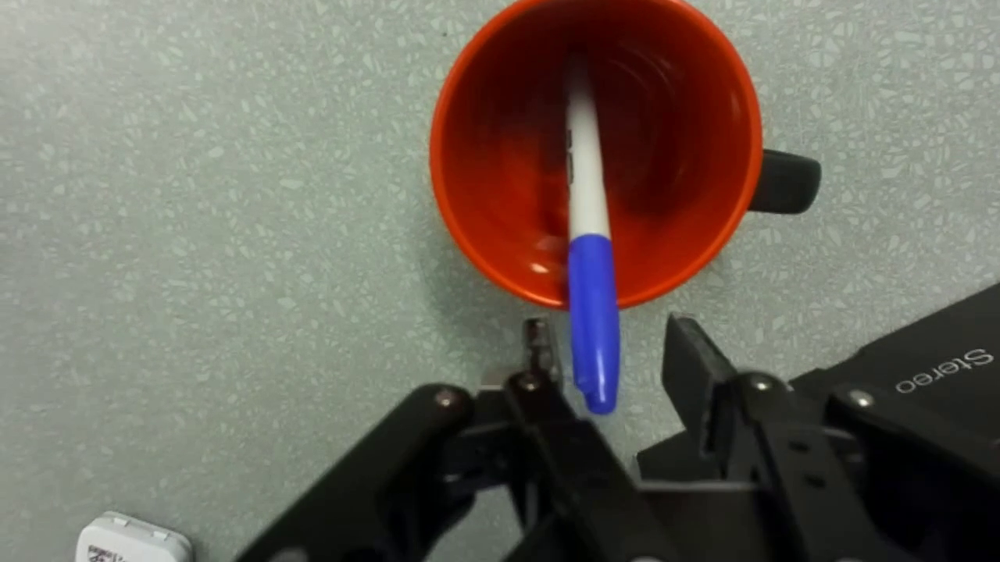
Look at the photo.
how wide would u say the marker located at (595, 336) is
Answer in m. Format: JSON
Answer: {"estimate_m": 0.012}
In this picture, how far from the camera is the marker located at (595, 336) in m? Format: JSON
Answer: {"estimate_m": 0.152}
